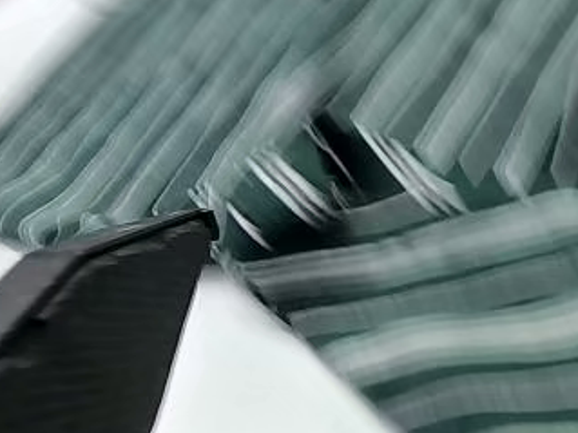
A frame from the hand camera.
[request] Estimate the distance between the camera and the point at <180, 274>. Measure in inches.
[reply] 3.8
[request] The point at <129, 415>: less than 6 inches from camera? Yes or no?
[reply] Yes
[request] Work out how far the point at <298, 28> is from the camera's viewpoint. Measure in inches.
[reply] 12.5
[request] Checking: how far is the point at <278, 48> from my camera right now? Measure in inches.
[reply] 12.3
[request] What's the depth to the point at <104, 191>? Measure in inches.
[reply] 12.3
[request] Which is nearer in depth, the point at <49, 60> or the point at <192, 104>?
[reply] point at <192, 104>
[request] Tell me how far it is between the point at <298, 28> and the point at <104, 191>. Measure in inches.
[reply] 5.4
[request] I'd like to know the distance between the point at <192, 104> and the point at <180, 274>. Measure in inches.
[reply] 9.4
